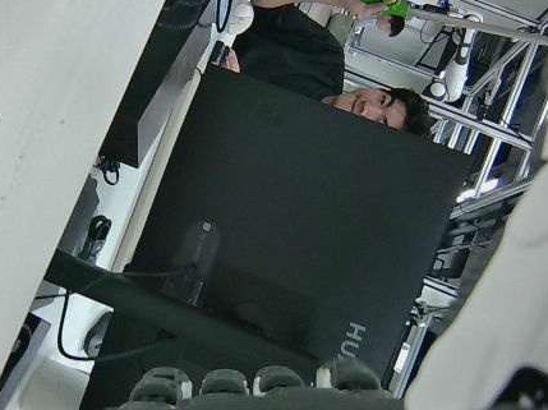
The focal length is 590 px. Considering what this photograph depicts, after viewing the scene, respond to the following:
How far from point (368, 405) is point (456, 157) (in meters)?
0.591

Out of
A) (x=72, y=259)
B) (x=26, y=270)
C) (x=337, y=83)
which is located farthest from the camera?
(x=337, y=83)

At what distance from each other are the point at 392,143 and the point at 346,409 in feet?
1.908

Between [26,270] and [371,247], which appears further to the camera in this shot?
[371,247]

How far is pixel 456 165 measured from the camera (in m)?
0.654

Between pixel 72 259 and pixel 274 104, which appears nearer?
pixel 72 259

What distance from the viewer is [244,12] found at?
3.685 ft

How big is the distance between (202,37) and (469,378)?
699 millimetres

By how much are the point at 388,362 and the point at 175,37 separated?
0.427 meters

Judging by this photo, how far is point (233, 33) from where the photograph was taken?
45.29 inches

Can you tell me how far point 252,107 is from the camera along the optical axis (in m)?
0.674

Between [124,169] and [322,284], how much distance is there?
0.351 m

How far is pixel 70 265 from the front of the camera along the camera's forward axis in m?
0.575

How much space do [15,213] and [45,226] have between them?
58 mm

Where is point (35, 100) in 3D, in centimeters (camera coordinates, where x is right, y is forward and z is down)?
(-15.0, 36.5, -6.6)

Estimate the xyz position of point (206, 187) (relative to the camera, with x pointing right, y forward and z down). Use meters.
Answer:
(-0.078, 0.676, -0.020)

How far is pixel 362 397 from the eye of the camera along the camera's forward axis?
0.101 meters

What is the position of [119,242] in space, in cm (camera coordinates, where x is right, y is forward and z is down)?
(-25.7, 96.9, 6.1)

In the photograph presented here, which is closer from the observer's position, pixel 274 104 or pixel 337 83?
pixel 274 104

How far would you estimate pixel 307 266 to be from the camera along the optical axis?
660 mm

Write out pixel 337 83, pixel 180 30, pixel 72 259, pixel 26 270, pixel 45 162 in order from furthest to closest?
1. pixel 337 83
2. pixel 180 30
3. pixel 72 259
4. pixel 26 270
5. pixel 45 162

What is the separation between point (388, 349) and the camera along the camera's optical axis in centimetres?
65.4

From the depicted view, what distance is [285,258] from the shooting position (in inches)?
26.08
